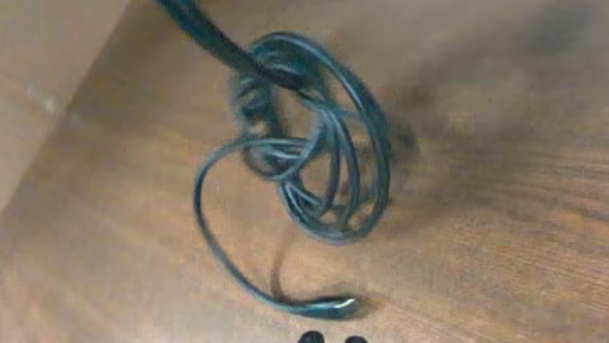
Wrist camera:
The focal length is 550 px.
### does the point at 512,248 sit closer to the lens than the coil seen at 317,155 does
yes

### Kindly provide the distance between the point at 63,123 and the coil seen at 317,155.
~56.1 cm

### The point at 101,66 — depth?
~82.3 cm

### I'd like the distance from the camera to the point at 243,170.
~45.6 cm

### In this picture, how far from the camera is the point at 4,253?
~72.9 cm

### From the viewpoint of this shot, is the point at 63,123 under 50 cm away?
no

